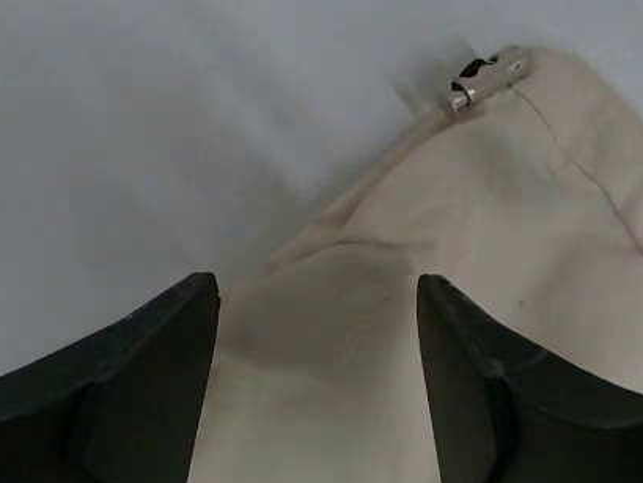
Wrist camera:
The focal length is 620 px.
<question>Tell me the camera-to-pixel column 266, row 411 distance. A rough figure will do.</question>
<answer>approx. 16 cm</answer>
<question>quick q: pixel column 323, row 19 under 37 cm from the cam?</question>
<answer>yes</answer>
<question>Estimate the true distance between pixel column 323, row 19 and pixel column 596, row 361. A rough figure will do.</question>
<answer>approx. 12 cm</answer>
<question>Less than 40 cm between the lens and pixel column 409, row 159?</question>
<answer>yes</answer>
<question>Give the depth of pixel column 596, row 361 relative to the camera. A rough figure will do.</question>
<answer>approx. 17 cm</answer>
